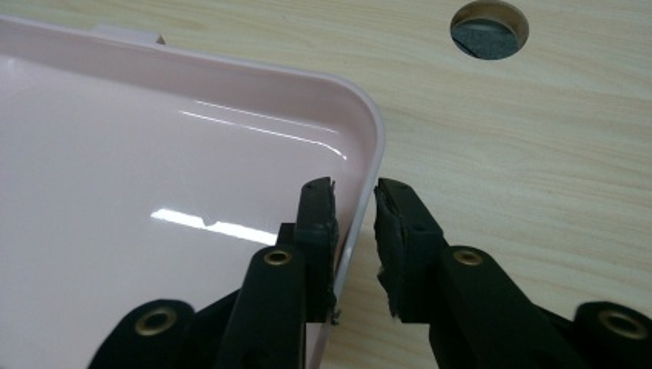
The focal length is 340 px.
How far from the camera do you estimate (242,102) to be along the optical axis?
0.176 m

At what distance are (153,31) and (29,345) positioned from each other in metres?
0.226

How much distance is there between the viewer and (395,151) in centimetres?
20.8

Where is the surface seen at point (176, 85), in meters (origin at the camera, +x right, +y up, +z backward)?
(-0.080, 0.053, -0.179)

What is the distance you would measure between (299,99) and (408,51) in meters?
0.109

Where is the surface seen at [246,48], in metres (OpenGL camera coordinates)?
(-0.058, 0.101, -0.248)

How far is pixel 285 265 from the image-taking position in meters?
0.069

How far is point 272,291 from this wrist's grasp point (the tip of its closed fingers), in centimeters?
5.5

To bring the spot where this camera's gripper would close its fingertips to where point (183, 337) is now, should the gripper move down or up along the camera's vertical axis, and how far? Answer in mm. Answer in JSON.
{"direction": "down", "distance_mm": 18}

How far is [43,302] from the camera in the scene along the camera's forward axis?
0.164 meters

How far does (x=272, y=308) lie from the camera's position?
57 mm

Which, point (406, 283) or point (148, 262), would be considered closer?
point (406, 283)

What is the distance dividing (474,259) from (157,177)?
0.162 meters

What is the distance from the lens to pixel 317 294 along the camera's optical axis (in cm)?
7.8

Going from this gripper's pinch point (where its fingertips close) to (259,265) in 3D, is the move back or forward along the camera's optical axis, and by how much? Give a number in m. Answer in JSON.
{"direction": "back", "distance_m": 0.043}

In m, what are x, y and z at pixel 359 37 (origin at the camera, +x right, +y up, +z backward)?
(0.024, 0.104, -0.238)

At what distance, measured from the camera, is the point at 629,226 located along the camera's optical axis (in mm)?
178

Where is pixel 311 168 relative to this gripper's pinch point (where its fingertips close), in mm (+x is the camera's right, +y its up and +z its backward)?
(-16, 15, -59)

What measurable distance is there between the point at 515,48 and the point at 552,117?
5.9 cm

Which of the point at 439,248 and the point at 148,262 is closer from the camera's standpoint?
the point at 439,248

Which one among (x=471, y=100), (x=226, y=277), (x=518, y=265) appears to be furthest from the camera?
(x=471, y=100)

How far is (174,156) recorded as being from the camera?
18.0 cm

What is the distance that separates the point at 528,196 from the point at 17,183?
28.7 centimetres

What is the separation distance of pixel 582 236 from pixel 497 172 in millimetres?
54

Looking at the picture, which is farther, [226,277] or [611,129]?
[611,129]

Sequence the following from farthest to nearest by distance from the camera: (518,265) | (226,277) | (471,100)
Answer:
1. (471,100)
2. (518,265)
3. (226,277)

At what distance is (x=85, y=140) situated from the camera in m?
0.187
